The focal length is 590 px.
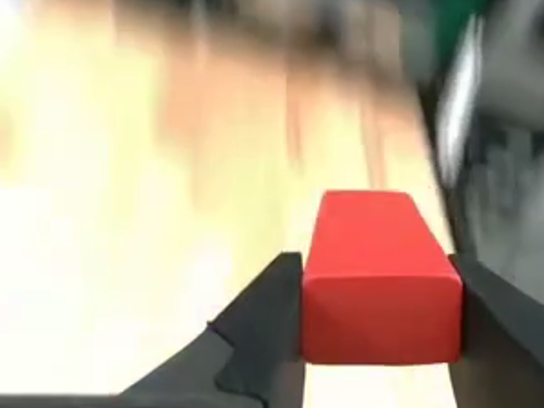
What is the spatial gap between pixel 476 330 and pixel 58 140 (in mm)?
499

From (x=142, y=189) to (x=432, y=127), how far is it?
0.43 meters

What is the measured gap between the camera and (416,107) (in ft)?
2.61

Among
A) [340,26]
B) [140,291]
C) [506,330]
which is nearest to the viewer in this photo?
[506,330]

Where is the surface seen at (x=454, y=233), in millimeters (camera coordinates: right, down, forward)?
(208, 33, 655)

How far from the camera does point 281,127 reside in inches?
26.02

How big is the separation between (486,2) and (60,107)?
484 mm

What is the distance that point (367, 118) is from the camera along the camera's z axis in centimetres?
74.0

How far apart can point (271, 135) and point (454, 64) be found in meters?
0.27

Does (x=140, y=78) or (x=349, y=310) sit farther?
(x=140, y=78)

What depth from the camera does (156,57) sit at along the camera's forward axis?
65.7 cm

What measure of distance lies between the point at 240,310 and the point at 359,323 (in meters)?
0.02

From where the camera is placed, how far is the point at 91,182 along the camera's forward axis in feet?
1.67

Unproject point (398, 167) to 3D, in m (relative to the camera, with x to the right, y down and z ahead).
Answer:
(0.152, -0.044, 0.695)

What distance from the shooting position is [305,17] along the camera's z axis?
80.8 centimetres

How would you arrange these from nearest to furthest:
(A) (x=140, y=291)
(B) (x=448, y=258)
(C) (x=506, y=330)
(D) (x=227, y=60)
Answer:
1. (C) (x=506, y=330)
2. (B) (x=448, y=258)
3. (A) (x=140, y=291)
4. (D) (x=227, y=60)

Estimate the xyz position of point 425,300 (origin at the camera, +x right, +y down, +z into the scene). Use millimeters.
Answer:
(23, 14, 88)

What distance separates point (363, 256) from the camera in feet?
0.32

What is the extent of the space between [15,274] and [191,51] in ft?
1.18

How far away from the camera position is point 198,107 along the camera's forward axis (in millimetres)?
626

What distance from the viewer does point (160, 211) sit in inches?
20.29

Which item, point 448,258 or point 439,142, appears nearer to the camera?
point 448,258
